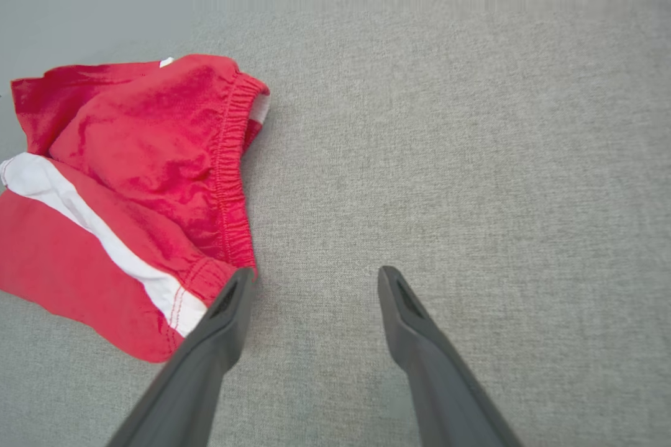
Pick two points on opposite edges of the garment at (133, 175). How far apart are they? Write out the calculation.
Real size ≈ 18.8 cm
Edges: (85, 324), (172, 59)
Size in pixels = sqrt((172 - 85)^2 + (324 - 59)^2) = 279 px
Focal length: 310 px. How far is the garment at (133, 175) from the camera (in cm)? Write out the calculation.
Distance = focal length * real size / size in pixels = 310 * 18.8 / 279 = 20.9 cm
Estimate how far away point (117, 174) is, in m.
0.199
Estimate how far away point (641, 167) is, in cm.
13.2
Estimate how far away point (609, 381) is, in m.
0.115
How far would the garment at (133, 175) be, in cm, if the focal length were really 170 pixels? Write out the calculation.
Distance = focal length * real size / size in pixels = 170 * 18.8 / 279 = 11.5 cm
